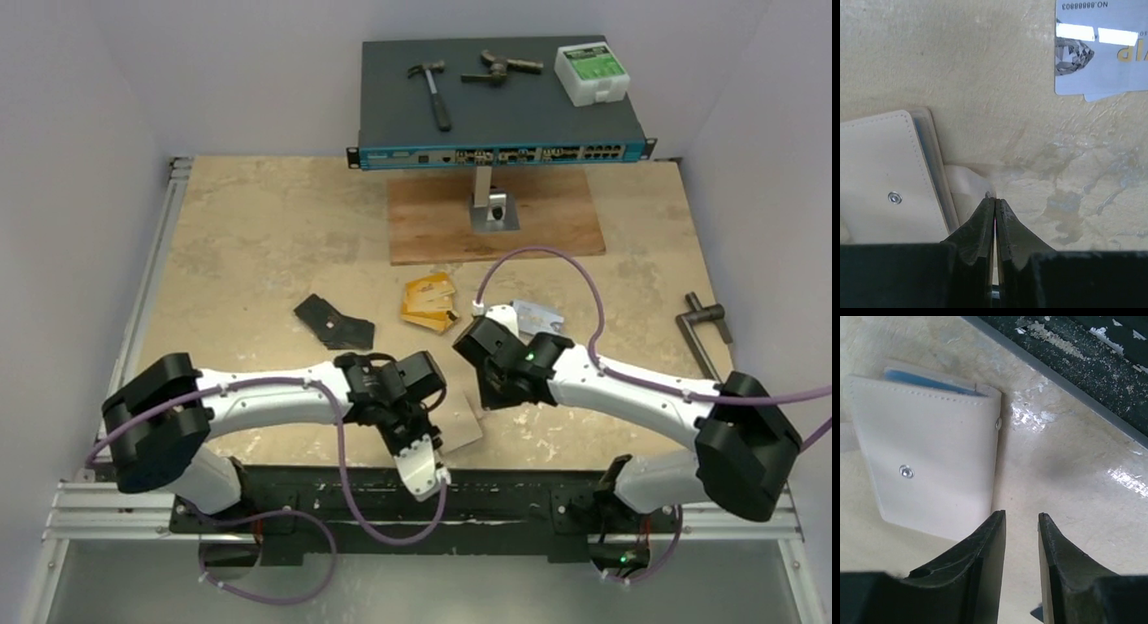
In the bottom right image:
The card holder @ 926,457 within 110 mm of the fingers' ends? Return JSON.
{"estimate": true}
